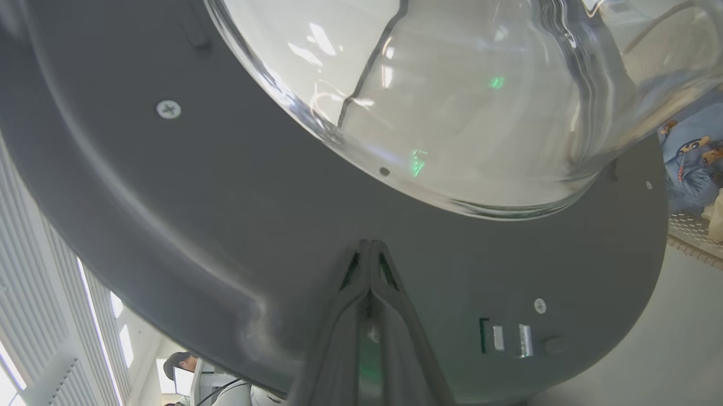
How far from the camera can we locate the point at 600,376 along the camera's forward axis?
16.55 inches

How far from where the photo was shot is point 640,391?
37.4 cm

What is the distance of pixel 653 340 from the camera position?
14.77 inches

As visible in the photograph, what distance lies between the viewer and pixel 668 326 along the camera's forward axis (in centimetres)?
36.4
